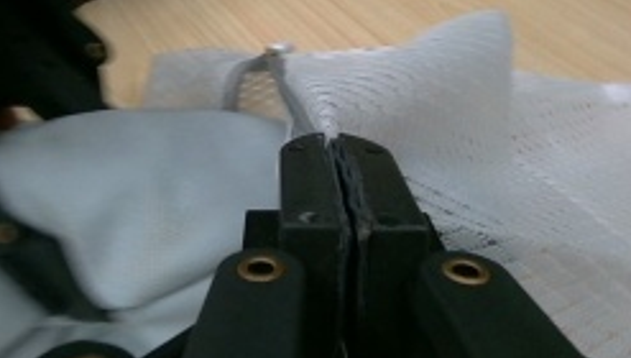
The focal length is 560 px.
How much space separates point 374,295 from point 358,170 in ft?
0.07

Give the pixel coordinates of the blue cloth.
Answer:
[141,187]

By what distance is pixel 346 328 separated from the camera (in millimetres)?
85

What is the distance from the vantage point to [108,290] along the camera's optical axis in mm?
143

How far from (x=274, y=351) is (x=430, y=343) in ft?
0.08

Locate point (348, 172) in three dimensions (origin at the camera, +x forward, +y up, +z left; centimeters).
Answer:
(9.8, 0.1, -0.6)

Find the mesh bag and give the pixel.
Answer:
(450, 88)

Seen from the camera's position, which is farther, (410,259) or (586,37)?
(586,37)

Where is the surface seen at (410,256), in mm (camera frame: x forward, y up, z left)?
(78, -11, -13)

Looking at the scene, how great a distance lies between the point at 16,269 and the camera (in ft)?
0.44

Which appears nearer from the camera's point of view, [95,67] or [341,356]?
[341,356]

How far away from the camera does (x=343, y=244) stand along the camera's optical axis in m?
0.08

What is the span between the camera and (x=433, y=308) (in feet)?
0.23

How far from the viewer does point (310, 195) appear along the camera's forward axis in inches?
3.41

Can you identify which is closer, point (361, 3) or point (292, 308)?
point (292, 308)

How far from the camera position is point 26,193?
13.3 centimetres

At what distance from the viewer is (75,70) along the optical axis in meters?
0.16

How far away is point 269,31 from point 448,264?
26.4 cm
